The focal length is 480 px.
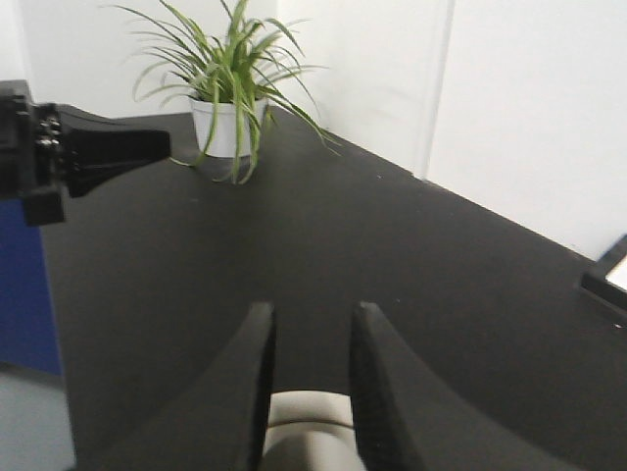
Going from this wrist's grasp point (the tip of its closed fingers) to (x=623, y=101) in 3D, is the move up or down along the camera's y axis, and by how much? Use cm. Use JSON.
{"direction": "up", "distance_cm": 19.6}

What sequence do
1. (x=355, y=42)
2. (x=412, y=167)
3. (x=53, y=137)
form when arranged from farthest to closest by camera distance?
(x=355, y=42)
(x=412, y=167)
(x=53, y=137)

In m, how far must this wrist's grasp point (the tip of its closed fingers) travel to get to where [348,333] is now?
0.477

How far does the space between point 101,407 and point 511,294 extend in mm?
530

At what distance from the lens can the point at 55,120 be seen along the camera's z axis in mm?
326

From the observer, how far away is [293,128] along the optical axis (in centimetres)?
139.3

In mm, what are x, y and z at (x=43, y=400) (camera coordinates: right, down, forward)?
(-778, 526, 1413)

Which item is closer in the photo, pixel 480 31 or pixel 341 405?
pixel 341 405

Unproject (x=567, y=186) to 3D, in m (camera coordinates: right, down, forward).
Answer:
(0.415, -0.053, 0.790)

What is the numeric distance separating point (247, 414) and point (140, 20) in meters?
1.431

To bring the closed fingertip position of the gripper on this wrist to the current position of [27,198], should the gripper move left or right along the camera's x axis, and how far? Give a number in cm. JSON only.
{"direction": "left", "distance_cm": 16.6}

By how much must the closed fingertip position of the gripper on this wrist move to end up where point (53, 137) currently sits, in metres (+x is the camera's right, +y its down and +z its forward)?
(-0.165, -0.082, 0.190)

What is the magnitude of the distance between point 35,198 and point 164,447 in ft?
0.860

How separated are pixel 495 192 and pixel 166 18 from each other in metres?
0.994

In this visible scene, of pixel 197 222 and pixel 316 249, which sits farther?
pixel 197 222

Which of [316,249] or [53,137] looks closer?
[53,137]

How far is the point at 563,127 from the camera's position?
774 millimetres

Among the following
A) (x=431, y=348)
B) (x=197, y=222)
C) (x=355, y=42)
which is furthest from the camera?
(x=355, y=42)

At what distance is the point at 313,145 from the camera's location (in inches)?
49.17

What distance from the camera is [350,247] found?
77.3cm

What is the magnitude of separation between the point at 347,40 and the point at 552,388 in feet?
3.132

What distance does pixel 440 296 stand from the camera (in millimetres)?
664

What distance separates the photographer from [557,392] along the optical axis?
517 mm

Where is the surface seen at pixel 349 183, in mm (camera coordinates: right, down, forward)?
(79, -77, 1021)

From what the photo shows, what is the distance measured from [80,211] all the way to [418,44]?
0.732 m

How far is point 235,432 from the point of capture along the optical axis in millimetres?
68

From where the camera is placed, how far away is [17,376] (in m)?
1.497
